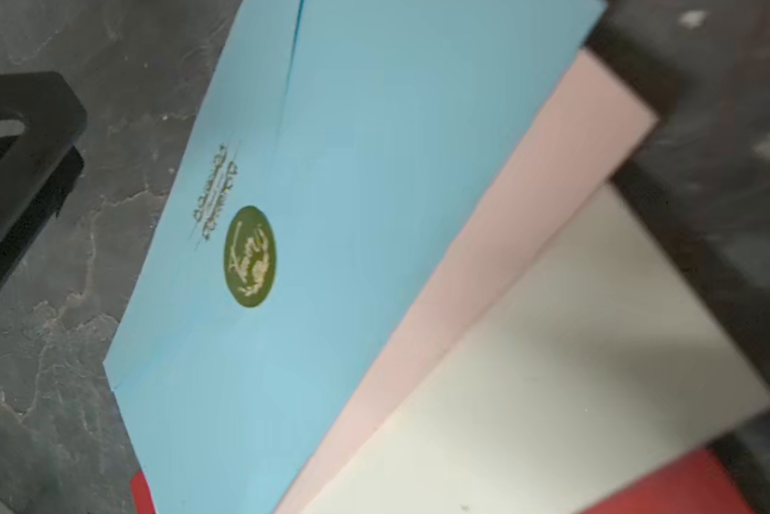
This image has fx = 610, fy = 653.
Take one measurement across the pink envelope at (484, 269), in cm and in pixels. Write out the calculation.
Actual size ≈ 12.6 cm
Opposite edges: (335, 475), (621, 82)
Size in pixels = sqrt((621 - 335)^2 + (475 - 82)^2) = 486 px
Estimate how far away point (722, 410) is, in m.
0.12
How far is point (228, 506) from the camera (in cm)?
21.4
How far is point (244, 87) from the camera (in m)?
0.20
